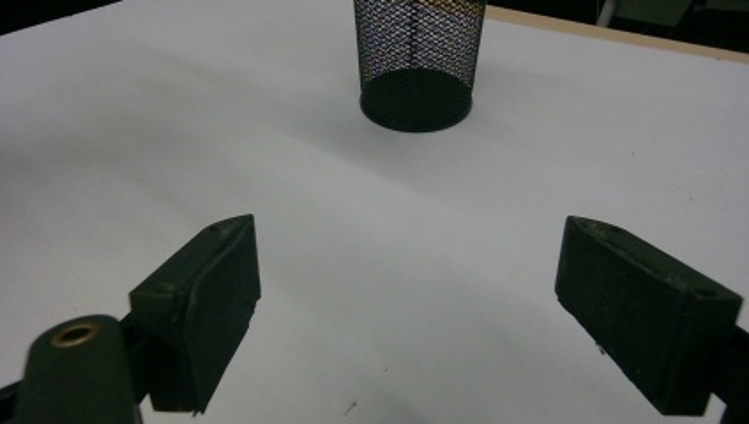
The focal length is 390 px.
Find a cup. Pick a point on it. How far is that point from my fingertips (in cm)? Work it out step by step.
Where the fingertips would meet: at (404, 233), depth ~ 11.2 cm
Cup: at (419, 60), depth ~ 22.5 cm
Forward = object depth - fingertip depth = 22.5 - 11.2 = 11.3 cm
Right of the fingertips ~ 1.8 cm
Down from the fingertips ~ -9.5 cm
Total distance = sqrt(forward**2 + right**2 + down**2) = sqrt(11.3**2 + 1.8**2 + (-9.5)**2) = 14.9 cm
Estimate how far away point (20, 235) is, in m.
0.21
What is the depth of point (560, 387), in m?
0.14
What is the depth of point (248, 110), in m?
0.29
